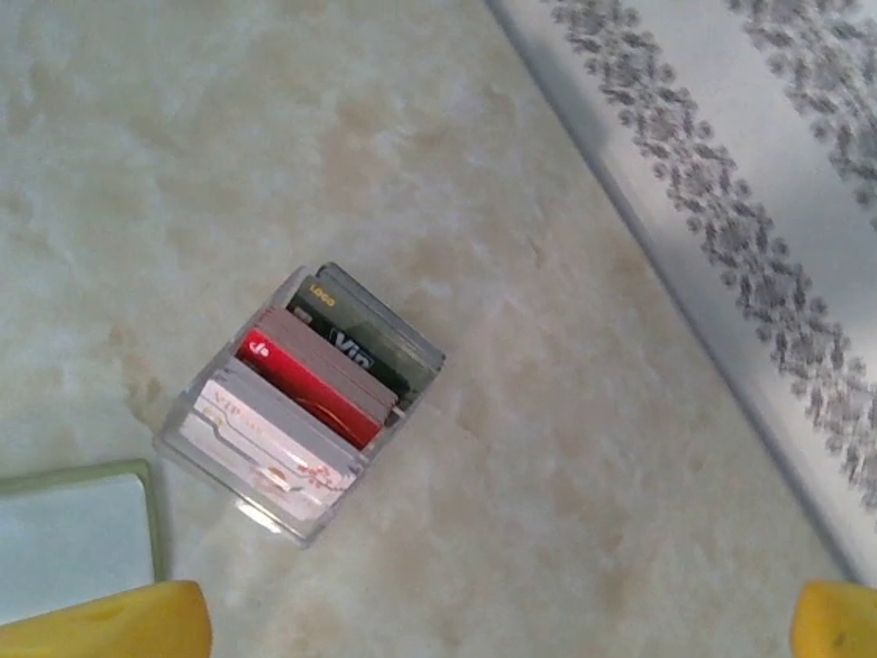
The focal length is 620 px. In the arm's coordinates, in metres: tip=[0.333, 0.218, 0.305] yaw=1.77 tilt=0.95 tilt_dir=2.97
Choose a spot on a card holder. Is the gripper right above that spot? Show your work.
Card holder: pixel (237, 429)
Where the gripper would land: (258, 639)
Gap right in the image ≈ -0.031 m
Gap up in the image ≈ 0.098 m
Image right, in the arm's axes = (cos(yaw), sin(yaw)) = (cos(1.77), sin(1.77)) = (-0.198, 0.980)
Image up, in the arm's axes = (-sin(yaw), cos(yaw)) = (-0.980, -0.198)
Move = gap right × image right + gap up × image up = -0.031 × (-0.198, 0.980) + 0.098 × (-0.980, -0.198) = (-0.090, -0.050) m
Target = tip + move = (0.333, 0.218) + (-0.090, -0.050) = (0.243, 0.168) m
Length of the move = √((-0.090)² + (-0.050)²) = 0.103 m
Lined up (within 0.02 m)? 0.103 ≥ 0.02, so no
